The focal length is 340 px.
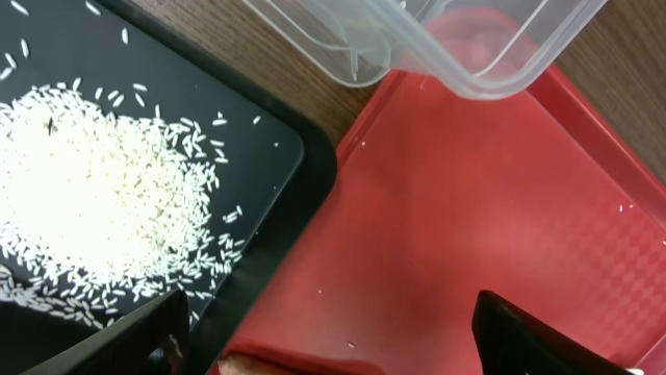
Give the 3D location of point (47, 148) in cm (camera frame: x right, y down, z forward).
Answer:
(-13.9, -2.0, 16.3)

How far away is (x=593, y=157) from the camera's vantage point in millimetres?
239

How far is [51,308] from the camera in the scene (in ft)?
0.627

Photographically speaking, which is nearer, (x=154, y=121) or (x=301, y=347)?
(x=154, y=121)

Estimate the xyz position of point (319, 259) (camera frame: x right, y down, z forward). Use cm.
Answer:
(-0.9, 4.6, 21.8)

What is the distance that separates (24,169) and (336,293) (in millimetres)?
186

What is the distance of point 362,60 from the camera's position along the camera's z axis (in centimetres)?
18.1

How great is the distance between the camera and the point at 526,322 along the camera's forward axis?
7.3 cm

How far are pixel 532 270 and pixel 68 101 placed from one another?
0.319m

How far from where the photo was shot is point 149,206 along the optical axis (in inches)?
7.21

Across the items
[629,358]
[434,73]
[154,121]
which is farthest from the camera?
[629,358]

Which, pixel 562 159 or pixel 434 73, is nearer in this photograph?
pixel 434 73

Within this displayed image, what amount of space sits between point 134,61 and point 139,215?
0.079m

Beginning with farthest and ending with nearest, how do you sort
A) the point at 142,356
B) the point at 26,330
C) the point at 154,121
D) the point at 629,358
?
the point at 629,358, the point at 26,330, the point at 154,121, the point at 142,356

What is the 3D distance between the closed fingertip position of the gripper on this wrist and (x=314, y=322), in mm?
151

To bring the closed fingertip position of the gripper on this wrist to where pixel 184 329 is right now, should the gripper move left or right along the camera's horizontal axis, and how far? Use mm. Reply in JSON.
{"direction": "left", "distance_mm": 41}

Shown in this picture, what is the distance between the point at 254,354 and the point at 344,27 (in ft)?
0.703

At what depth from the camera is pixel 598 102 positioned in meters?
0.231

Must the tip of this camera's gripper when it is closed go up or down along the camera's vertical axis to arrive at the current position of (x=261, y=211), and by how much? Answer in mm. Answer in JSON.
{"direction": "up", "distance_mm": 20}

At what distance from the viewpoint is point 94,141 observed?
6.55 inches

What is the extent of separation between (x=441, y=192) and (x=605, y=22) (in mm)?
149

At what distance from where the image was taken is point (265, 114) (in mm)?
183

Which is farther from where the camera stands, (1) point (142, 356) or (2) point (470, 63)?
(2) point (470, 63)

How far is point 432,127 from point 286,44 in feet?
0.321

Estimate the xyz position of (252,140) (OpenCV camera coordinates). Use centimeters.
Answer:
(-4.5, -2.7, 18.5)

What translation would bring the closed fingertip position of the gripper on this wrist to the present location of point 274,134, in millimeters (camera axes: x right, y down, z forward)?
(-32, -63, 92)

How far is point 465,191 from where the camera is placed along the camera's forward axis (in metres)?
0.226
